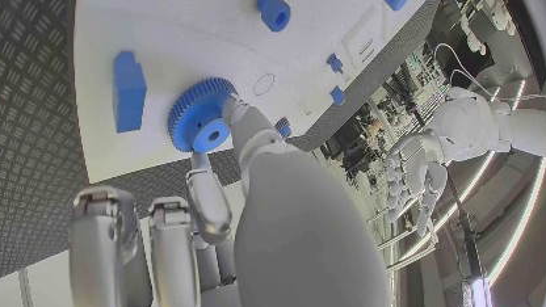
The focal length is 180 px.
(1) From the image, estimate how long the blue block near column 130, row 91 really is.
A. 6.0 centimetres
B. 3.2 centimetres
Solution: B
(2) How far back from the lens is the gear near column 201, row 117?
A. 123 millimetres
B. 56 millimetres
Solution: A
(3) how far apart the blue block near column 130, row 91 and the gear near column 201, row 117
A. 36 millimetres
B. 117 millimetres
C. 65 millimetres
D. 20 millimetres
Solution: C
